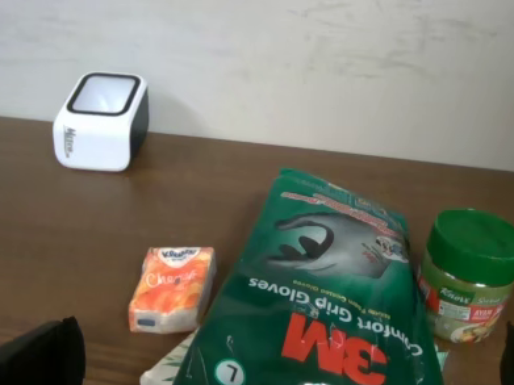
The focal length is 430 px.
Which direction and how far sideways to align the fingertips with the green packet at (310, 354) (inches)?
right 0.6
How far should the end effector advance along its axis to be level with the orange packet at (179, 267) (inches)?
8.2
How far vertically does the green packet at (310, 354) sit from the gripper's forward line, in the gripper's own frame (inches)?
down 3.8
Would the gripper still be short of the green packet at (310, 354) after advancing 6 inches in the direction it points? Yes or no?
No
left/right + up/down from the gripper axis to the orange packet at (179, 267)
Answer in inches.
left 3.2 and down 4.8
